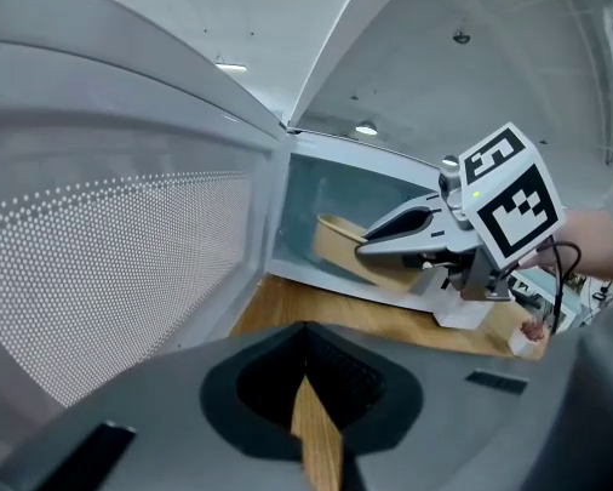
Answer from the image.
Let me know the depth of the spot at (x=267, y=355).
0.076 meters
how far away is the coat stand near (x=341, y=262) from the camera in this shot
No coat stand in view, so I can't say.
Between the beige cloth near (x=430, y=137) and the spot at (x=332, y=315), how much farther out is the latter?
I can't spot any beige cloth.
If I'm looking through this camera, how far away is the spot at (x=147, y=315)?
0.086 meters
